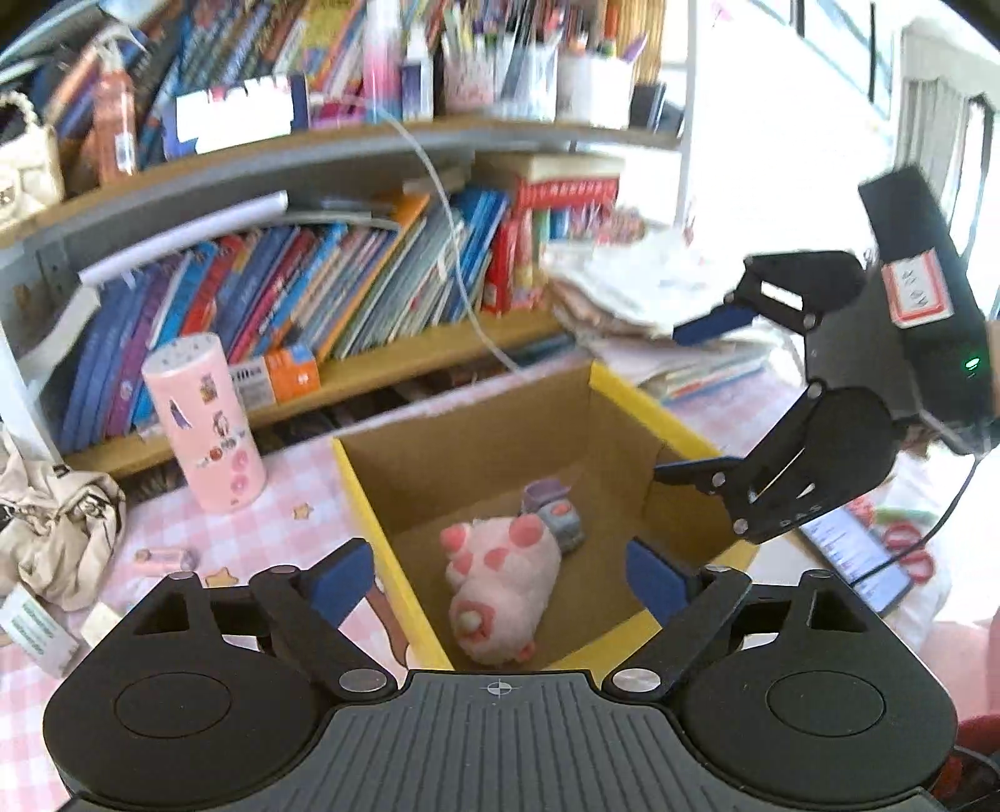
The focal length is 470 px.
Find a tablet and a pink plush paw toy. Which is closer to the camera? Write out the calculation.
Tablet: pixel (857, 556), depth ~ 34.9 cm
Pink plush paw toy: pixel (500, 581), depth ~ 28.8 cm
Compare the depths: 28.8 < 34.9
Closer to the camera: pink plush paw toy
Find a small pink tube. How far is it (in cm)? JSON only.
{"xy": [166, 556], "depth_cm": 34.2}
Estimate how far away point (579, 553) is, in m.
0.384
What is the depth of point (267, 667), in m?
0.058
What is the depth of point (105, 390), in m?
0.402
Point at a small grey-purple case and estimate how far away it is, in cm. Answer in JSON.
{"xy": [557, 513], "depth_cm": 37.3}
